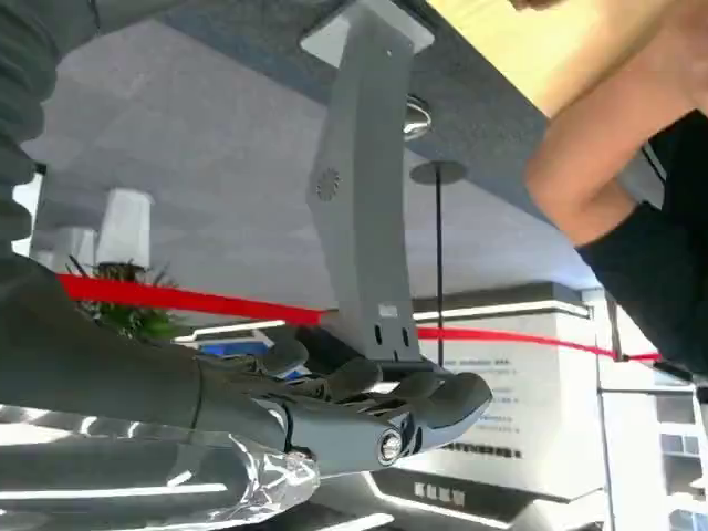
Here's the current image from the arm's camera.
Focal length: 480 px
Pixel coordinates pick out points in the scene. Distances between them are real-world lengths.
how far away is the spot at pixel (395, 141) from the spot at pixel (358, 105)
I get 0.15 m.
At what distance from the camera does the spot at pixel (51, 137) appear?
Around 2.07 m.
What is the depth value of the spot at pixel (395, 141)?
Maybe 1.38 m.
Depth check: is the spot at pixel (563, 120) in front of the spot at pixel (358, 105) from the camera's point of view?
Yes
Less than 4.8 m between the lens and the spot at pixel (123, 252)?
Yes
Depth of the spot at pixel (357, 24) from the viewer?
About 1.35 m from the camera.
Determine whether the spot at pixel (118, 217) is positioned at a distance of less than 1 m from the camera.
No
